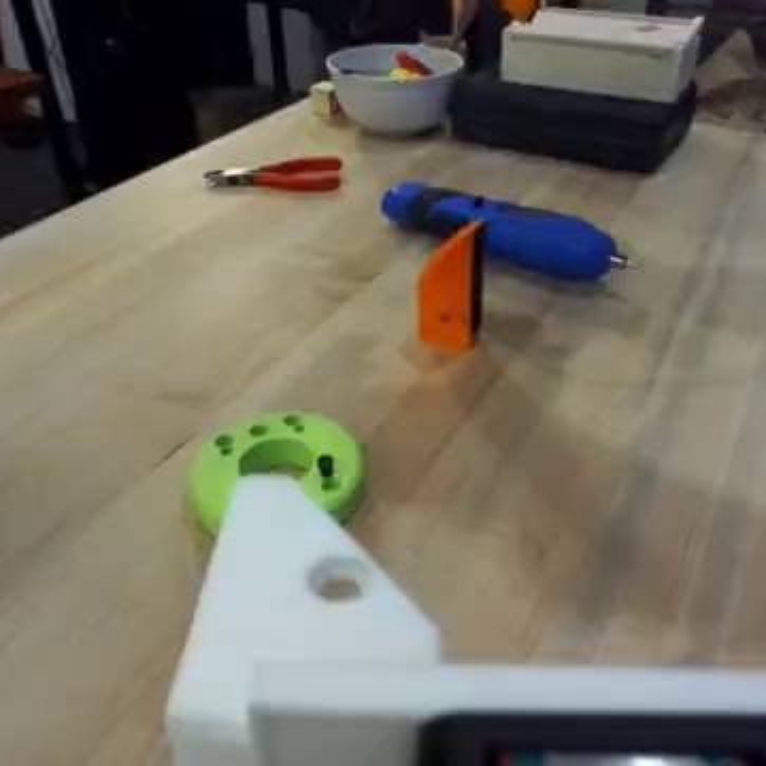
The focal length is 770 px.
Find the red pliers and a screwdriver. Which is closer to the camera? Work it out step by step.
Red pliers: at (277, 175), depth ≈ 75.4 cm
Screwdriver: at (501, 226), depth ≈ 60.0 cm
Comparison: 60.0 < 75.4
Answer: screwdriver
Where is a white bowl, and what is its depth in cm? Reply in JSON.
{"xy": [394, 86], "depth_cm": 80.7}
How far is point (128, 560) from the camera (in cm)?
37.4
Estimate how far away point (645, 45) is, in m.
0.742
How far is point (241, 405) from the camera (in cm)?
47.3
